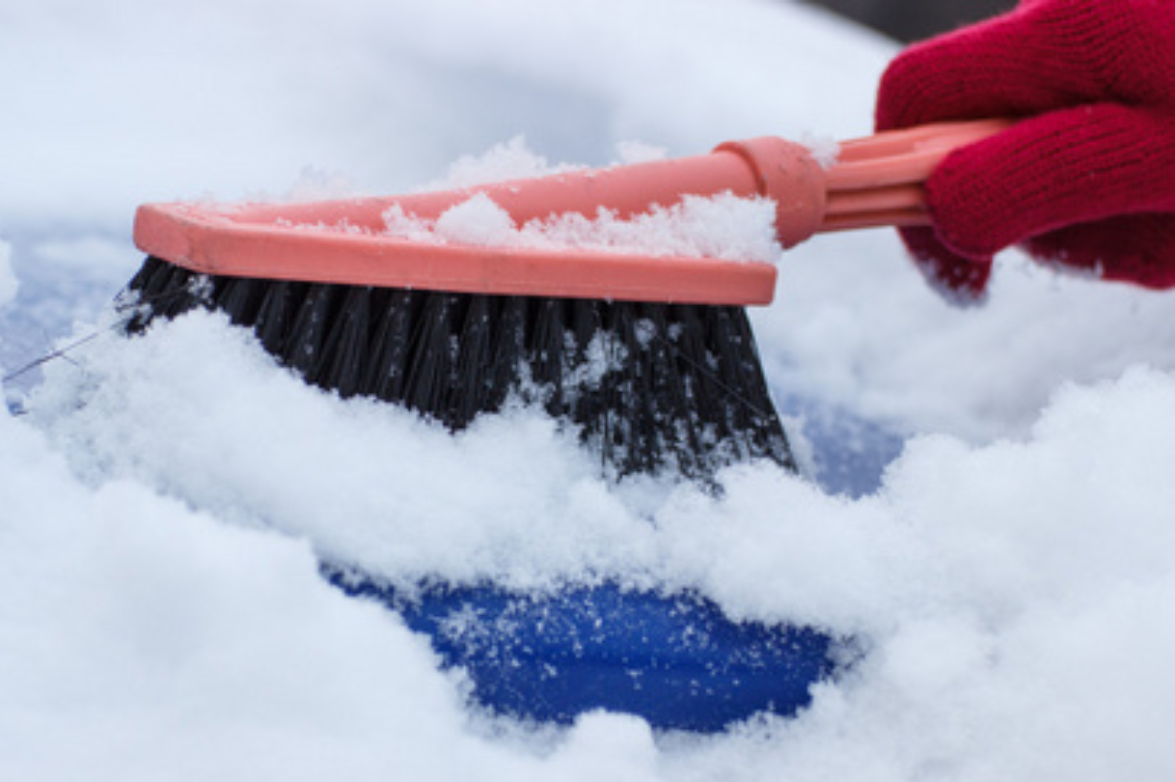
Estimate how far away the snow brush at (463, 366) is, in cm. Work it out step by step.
Edge pixels: (134, 223), (1008, 123)
Actual span across the line of sight ≈ 24.2 cm
Span in the image = √((1008 − 134)² + (223 − 123)²) = 880 px
Focal length ≈ 4050 px
Distance from the camera = focal length × actual span / span in the image = 4050 × 24.2 / 880 = 111.4 cm
